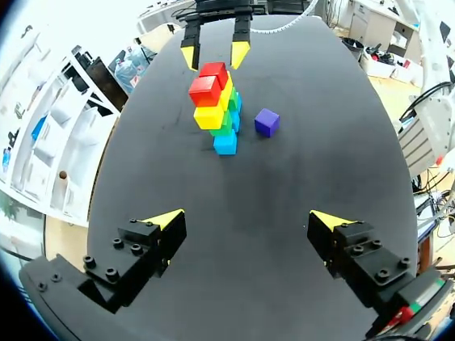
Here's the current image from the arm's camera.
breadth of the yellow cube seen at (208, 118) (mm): 38
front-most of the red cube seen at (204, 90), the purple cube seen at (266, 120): red cube
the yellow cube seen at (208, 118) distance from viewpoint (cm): 21.2
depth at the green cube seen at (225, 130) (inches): 9.7
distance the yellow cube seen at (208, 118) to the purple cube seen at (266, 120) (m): 0.097
